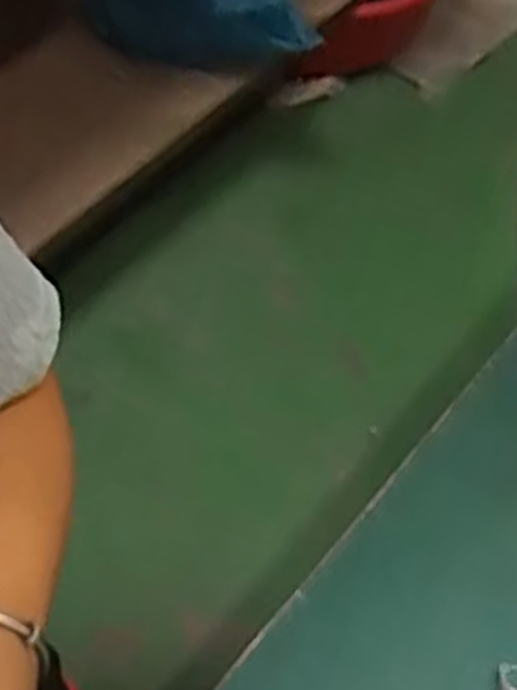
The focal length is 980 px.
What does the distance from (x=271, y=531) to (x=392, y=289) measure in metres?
0.399

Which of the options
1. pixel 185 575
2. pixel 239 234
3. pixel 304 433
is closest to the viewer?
pixel 185 575

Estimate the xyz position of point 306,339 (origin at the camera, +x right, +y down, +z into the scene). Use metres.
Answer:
(0.064, -0.005, 1.333)

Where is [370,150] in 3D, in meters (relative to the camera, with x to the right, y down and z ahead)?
(0.163, -0.280, 1.490)

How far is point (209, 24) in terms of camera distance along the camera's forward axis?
1233mm

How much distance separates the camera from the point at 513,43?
1676 millimetres

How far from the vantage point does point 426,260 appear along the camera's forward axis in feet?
4.499

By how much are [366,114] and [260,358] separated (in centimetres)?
44.6

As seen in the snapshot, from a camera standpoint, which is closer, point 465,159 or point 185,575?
point 185,575

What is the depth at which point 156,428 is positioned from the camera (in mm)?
1242

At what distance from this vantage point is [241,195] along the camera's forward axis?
4.635 ft

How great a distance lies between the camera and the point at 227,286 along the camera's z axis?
1358mm

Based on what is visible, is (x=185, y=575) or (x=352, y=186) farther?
(x=352, y=186)

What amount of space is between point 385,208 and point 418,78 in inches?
9.90

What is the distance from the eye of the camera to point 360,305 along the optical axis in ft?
4.451

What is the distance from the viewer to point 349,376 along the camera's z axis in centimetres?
130.5

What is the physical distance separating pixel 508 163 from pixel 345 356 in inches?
14.13

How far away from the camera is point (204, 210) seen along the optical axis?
1397 mm

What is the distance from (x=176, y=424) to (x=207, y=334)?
143 millimetres

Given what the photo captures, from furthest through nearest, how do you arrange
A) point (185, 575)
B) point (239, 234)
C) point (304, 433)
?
point (239, 234) → point (304, 433) → point (185, 575)

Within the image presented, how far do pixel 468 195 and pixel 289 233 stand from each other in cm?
26.0

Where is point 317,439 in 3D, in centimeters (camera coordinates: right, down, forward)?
(7.5, 12.1, 123.8)
